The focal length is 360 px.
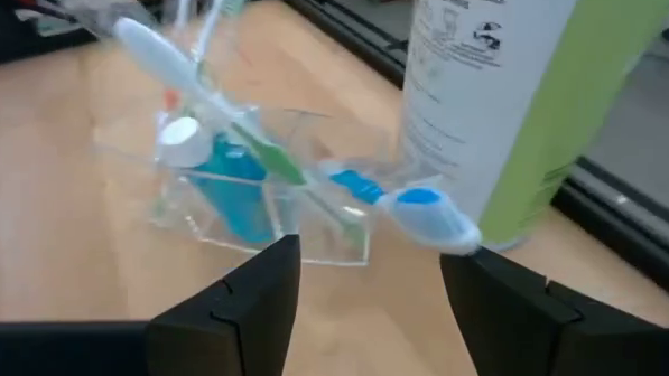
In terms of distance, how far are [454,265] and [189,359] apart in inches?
2.85

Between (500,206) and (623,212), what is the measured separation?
0.13 metres

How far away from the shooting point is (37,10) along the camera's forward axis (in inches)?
18.38

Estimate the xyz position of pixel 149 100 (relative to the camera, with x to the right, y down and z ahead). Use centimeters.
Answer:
(-20.3, -9.7, 39.6)

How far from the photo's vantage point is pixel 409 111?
19.4 cm

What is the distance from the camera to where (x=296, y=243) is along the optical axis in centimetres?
9.9

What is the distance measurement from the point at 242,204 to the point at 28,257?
17.2 centimetres

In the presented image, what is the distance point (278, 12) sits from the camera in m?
0.54

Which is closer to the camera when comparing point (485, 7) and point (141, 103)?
point (485, 7)

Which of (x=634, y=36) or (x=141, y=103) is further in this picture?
(x=141, y=103)

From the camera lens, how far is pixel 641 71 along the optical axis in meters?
1.95

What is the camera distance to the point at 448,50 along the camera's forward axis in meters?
0.15

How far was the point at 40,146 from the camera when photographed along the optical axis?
348mm

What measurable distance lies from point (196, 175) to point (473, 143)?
0.513 feet

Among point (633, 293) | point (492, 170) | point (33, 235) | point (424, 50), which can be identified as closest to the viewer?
point (424, 50)

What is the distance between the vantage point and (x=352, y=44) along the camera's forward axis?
0.45m

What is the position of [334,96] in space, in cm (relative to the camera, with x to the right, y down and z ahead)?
(0.0, -9.8, 39.0)

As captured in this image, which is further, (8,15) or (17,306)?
(8,15)

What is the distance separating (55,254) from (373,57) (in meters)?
0.35

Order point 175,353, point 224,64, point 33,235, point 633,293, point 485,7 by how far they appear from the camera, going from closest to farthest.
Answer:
point 175,353 → point 485,7 → point 633,293 → point 33,235 → point 224,64

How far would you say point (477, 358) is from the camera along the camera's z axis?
0.09m

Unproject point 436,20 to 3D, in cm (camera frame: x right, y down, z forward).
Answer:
(4.2, -7.0, 14.9)

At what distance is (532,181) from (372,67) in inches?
10.86
